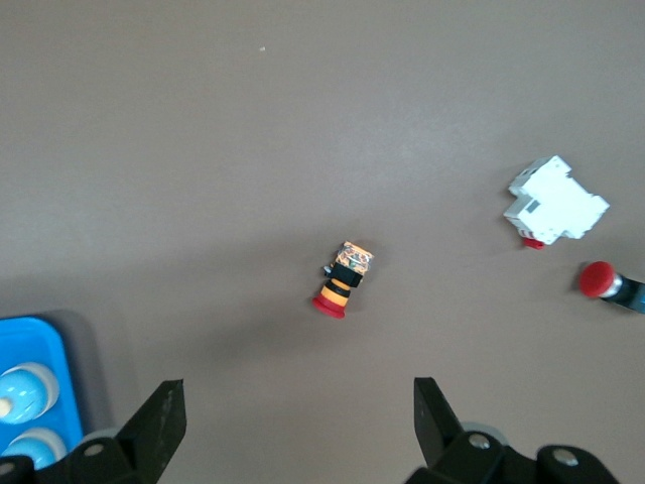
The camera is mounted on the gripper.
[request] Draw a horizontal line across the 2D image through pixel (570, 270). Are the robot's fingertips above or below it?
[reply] Below.
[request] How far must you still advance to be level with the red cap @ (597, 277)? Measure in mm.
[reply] Roughly 222 millimeters.
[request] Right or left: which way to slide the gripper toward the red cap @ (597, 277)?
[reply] Right.
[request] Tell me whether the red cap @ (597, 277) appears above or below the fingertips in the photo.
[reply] Above.
